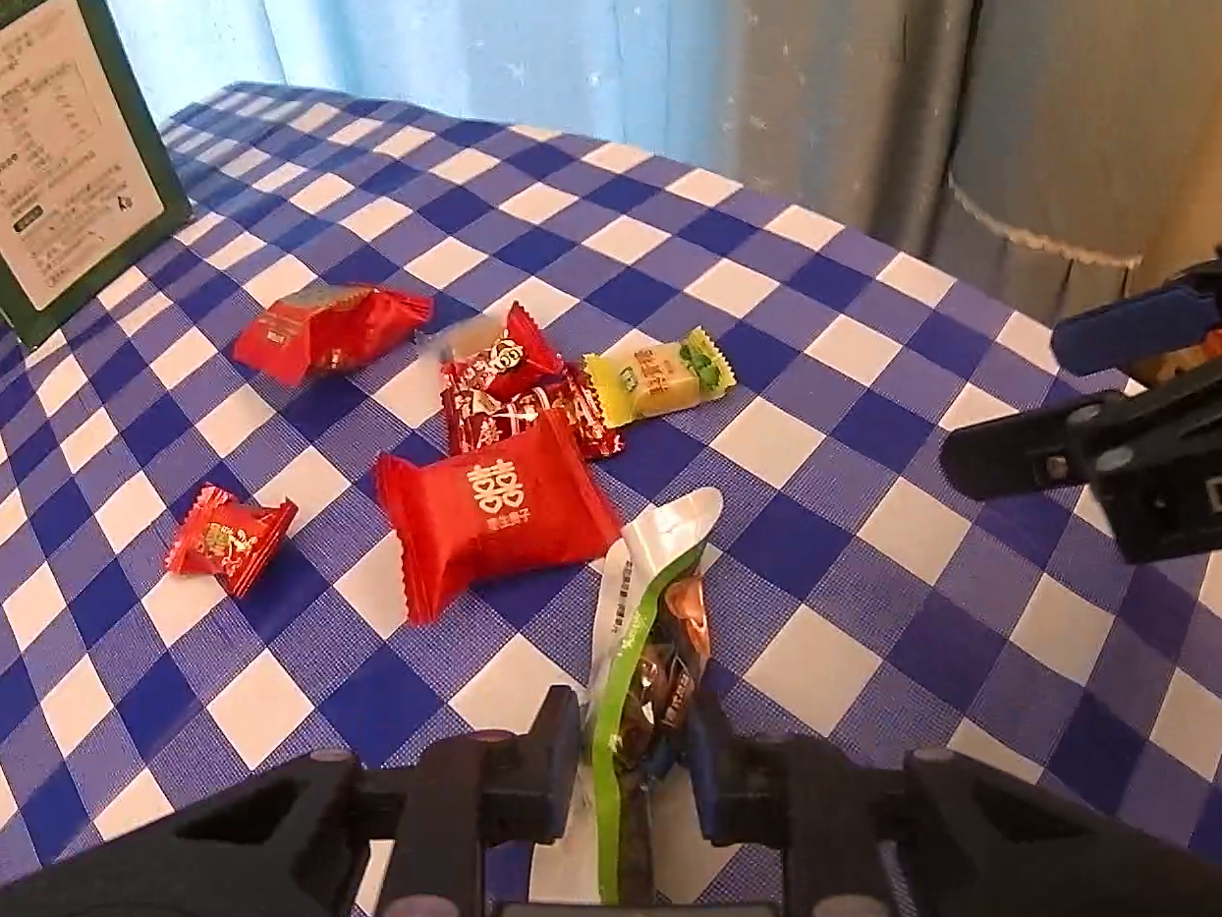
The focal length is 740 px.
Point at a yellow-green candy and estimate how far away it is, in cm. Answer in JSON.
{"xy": [657, 377], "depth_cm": 23.3}
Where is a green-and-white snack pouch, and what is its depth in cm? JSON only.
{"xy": [652, 613], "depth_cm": 16.2}
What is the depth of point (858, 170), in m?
1.044
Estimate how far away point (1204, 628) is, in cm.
18.4
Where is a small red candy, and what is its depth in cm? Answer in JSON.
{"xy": [230, 540], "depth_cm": 19.9}
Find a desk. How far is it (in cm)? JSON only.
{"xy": [854, 515], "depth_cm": 21.4}
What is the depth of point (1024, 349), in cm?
25.1
